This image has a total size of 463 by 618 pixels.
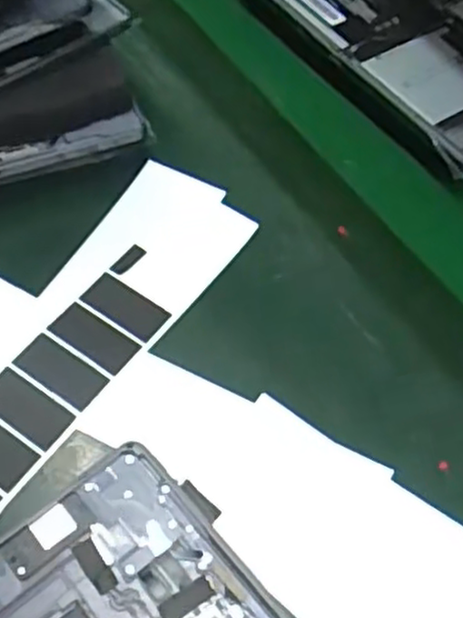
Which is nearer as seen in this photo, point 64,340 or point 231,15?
point 64,340

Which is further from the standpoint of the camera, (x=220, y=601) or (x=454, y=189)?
(x=454, y=189)

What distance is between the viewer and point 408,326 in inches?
16.54

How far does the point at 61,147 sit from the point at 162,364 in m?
0.156

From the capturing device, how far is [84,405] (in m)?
0.372

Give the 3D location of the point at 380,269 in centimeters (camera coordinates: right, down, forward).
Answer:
(9.3, -2.4, 44.2)

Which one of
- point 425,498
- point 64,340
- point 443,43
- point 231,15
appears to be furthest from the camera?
point 231,15

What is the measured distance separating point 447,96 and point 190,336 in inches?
10.27

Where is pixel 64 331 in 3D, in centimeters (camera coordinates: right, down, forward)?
(-9.4, 1.3, 39.5)

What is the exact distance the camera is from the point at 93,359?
1.263 feet

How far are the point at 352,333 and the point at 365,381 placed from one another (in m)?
0.032

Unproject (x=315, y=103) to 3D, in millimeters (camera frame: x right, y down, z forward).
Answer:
(60, -147, 517)

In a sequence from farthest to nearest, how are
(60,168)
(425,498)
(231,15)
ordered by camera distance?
(231,15), (60,168), (425,498)

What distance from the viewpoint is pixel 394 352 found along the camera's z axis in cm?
41.0

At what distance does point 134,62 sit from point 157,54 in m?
0.026

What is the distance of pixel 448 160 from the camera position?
0.465 meters

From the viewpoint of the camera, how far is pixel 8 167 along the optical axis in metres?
0.430

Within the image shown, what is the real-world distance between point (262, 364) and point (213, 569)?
4.94 inches

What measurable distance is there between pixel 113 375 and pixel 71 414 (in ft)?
0.104

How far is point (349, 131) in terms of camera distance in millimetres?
501

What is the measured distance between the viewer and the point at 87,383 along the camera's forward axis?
1.238ft

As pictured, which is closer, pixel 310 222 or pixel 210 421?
pixel 210 421

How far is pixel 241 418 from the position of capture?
370mm
